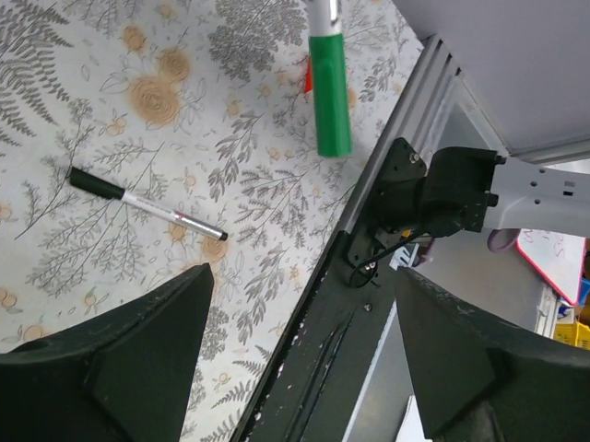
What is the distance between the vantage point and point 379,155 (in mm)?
523

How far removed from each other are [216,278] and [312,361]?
149 mm

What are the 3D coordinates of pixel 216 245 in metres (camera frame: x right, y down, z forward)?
(-0.075, 0.023, 0.382)

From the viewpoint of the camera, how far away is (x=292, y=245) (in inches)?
17.07

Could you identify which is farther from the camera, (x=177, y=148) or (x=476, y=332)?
(x=177, y=148)

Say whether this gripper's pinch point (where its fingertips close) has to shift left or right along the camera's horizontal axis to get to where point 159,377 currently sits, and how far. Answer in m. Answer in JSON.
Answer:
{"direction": "left", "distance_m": 0.037}

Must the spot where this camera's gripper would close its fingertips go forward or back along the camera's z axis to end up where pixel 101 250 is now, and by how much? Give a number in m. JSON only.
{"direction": "forward", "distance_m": 0.176}

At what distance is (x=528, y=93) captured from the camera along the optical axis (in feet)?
2.111

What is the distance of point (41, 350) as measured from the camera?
71 millimetres

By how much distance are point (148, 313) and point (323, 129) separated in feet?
0.264

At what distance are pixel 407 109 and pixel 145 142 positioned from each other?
37.6 cm

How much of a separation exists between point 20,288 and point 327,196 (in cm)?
30.7

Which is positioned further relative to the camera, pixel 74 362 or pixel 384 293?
pixel 384 293

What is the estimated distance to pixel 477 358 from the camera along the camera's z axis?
0.255ft

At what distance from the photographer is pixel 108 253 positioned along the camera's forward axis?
1.073ft

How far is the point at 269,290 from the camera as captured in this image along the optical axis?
1.352 feet

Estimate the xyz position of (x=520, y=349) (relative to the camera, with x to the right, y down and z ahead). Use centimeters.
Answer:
(4.2, 2.4, 7.1)

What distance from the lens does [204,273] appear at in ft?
0.474

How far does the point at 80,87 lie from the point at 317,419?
397 mm

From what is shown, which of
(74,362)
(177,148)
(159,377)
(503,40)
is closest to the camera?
(74,362)

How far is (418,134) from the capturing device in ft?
1.891

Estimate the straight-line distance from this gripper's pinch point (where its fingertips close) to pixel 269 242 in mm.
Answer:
270

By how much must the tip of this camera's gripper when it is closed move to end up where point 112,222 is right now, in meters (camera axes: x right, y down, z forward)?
(-0.153, -0.019, 0.182)

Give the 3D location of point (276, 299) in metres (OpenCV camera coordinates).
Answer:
(-0.020, 0.083, 0.416)

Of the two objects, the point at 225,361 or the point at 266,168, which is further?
the point at 266,168

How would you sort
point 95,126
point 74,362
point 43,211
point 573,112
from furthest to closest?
point 573,112, point 95,126, point 43,211, point 74,362

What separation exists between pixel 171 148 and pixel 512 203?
325 mm
